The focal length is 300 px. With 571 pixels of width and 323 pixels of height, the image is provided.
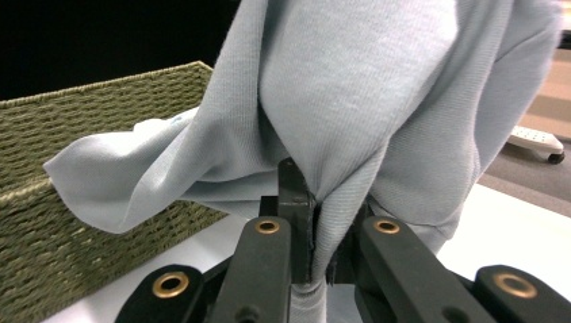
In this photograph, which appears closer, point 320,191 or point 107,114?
point 320,191

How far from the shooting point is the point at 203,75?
515 millimetres

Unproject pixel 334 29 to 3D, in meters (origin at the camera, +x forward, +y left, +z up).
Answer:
(0.070, -0.012, 0.032)

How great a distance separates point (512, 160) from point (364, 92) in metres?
1.756

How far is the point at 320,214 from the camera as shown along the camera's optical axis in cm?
8.3

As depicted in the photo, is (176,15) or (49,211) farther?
(176,15)

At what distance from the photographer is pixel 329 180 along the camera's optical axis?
0.263 feet

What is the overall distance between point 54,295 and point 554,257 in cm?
45.9

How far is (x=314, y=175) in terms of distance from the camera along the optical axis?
8.4 centimetres

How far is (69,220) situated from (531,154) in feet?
6.157

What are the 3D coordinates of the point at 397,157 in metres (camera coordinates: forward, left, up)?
(0.093, -0.035, 0.001)

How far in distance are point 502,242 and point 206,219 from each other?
0.315 m

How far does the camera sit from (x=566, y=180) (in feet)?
4.209

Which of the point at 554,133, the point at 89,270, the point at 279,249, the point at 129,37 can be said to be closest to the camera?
the point at 279,249

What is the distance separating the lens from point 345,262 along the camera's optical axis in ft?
0.271

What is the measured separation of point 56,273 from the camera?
0.244 meters

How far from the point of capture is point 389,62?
0.068m

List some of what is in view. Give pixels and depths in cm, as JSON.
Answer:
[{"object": "basket", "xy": [88, 256], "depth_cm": 25.6}]
